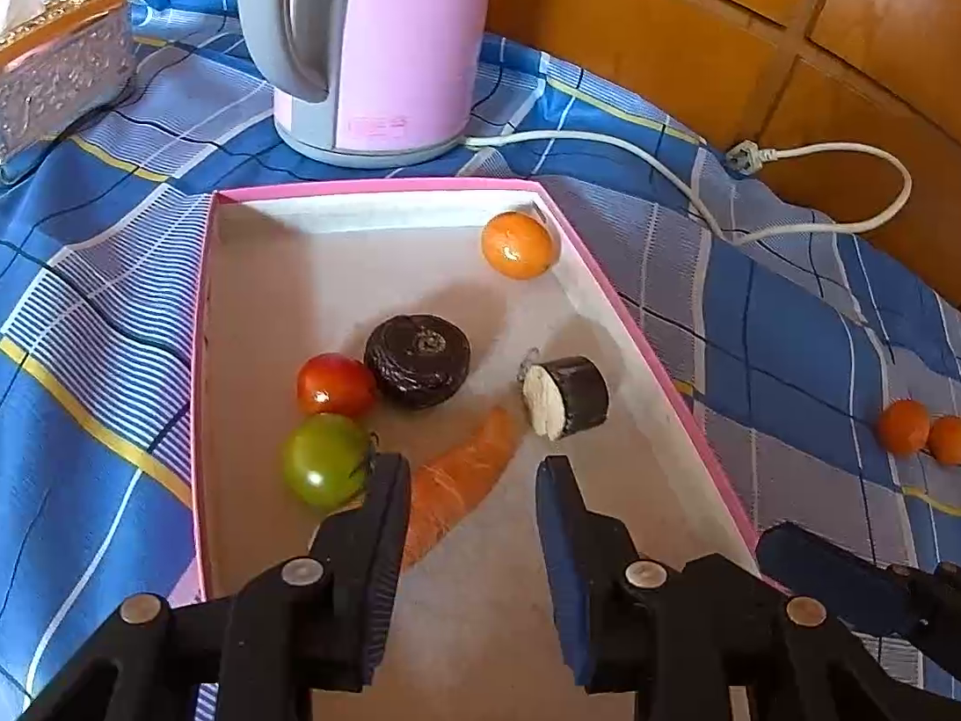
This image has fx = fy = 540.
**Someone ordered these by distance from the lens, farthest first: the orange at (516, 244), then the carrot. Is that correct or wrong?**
Correct.

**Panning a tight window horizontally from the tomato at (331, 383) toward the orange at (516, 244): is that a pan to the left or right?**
Right.

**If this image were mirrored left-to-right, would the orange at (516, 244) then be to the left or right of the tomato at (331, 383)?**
Left.

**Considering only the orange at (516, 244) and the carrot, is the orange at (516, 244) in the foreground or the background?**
The background.

